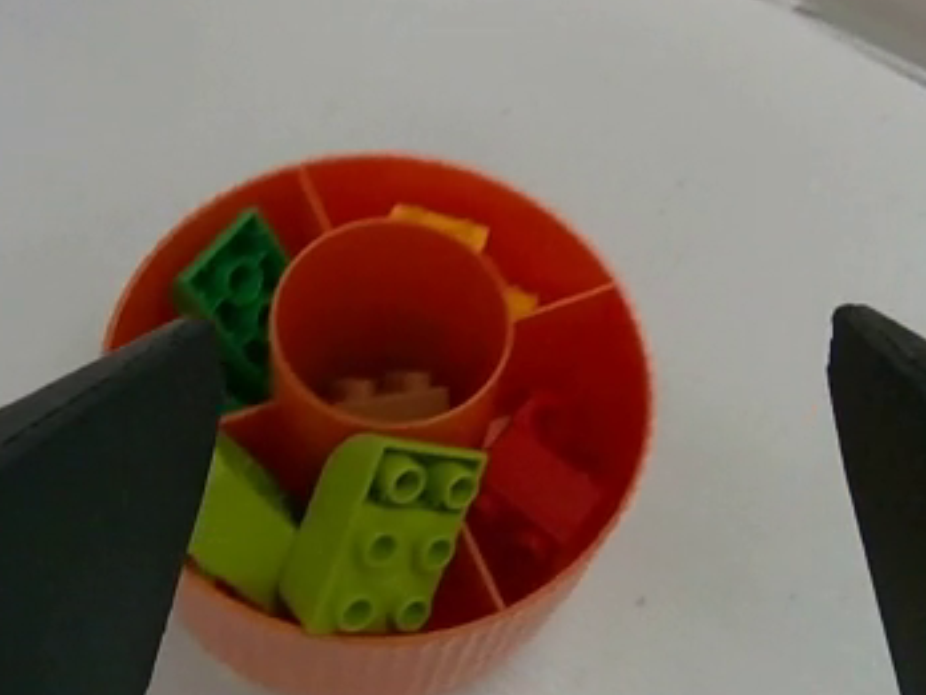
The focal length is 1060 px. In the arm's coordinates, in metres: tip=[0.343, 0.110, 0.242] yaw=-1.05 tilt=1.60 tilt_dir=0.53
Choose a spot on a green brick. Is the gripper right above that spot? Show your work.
Green brick: at (381, 525)
Where the gripper would land: (428, 656)
Error right in the picture: about -0.014 m
Error up in the picture: about 0.021 m
Picture right, in the arm's axes = (cos(yaw), sin(yaw)) = (cos(-1.05), sin(-1.05)) = (0.498, -0.867)
Picture up, in the arm's axes = (-sin(yaw), cos(yaw)) = (0.867, 0.498)
Move = error right * picture right + error up * picture up = -0.014 * (0.498, -0.867) + 0.021 * (0.867, 0.498) = (0.011, 0.023) m
New position = tip + move = (0.343, 0.110) + (0.011, 0.023) = (0.354, 0.133) m
Distance to move = sqrt(0.011^2 + 0.023^2) = 0.025 m
Lined up (within 0.02 m)? 0.025 >= 0.02, so no
